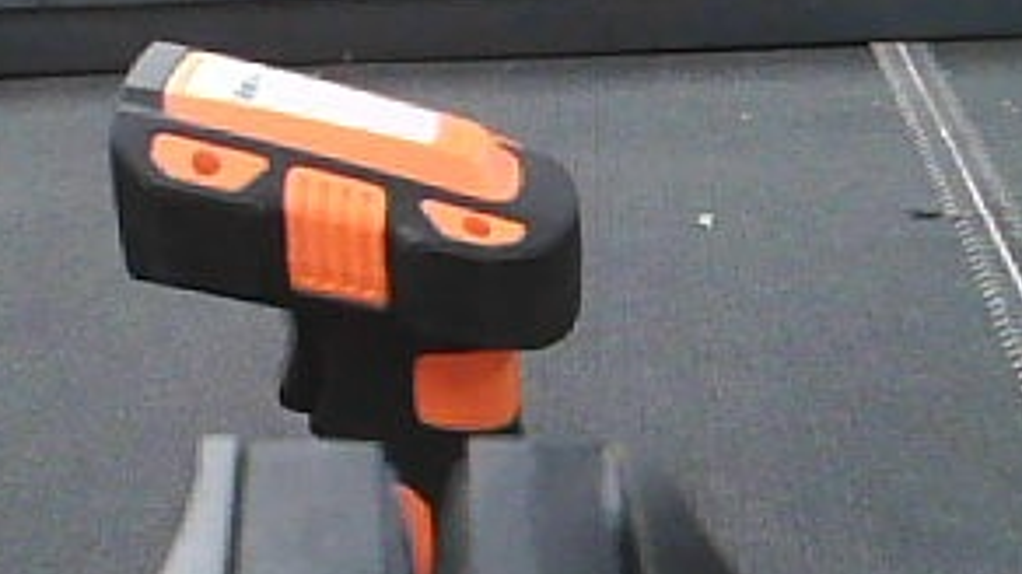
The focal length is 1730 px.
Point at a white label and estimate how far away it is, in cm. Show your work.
Location: (225, 82)
Edge pixels: (182, 70), (439, 125)
Size in the image = sqrt((439 - 182)**2 + (125 - 70)**2) = 263 px
True size ~ 5.8 cm
Distance = focal length * true size / size in the image = 1730 * 5.8 / 263 = 38.2 cm
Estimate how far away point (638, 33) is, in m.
0.924
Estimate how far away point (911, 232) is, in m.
0.702
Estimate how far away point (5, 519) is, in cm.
56.1
